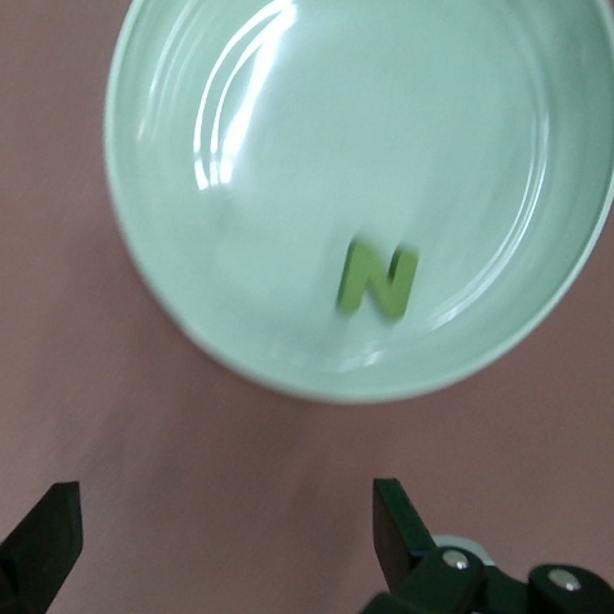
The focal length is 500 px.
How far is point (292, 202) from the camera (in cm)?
20.9
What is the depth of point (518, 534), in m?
0.253
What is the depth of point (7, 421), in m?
0.218
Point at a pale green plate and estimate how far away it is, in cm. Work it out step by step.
Position in the image: (280, 131)
Opposite edges: (114, 200), (610, 200)
Apparent size = 610 - 114 = 496 px
True size ≈ 19.3 cm
Distance from the camera = focal length * true size / apparent size = 500 * 19.3 / 496 = 19.5 cm
